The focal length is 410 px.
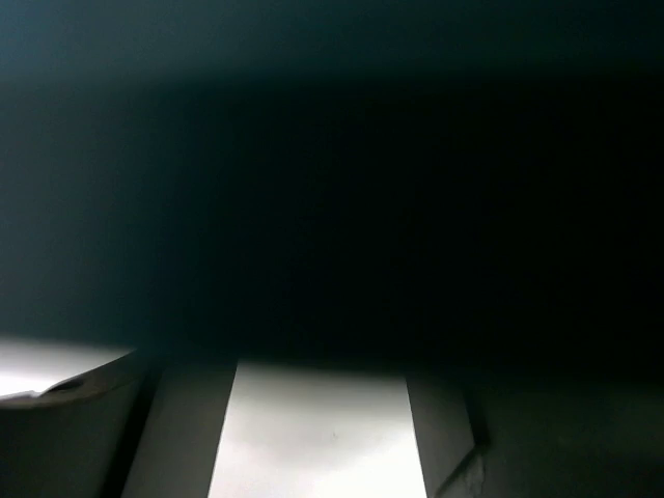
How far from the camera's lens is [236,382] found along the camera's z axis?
0.249 metres

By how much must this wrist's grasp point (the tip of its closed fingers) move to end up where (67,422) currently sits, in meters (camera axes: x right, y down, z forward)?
(-0.030, 0.003, -0.096)

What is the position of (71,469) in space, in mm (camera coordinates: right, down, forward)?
(-39, 33, 61)

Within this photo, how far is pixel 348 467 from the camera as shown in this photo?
0.234 meters

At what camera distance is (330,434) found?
23.7 centimetres

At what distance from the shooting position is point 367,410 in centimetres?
23.5

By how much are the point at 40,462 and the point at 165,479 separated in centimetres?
3.3

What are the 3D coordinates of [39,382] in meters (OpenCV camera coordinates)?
(-0.193, 0.086, 0.267)

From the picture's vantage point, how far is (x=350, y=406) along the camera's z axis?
0.237 meters

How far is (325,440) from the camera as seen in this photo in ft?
0.778

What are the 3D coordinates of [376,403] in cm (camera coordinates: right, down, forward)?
(2.4, 8.7, 23.4)

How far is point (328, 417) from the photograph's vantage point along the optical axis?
9.37 inches

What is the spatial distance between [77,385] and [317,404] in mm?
180

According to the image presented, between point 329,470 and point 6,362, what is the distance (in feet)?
0.744

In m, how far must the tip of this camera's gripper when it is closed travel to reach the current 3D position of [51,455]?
0.099

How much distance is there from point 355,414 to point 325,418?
0.059ft

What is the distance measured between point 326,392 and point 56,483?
0.191m

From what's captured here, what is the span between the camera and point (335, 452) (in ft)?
0.773

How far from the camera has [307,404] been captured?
9.48 inches
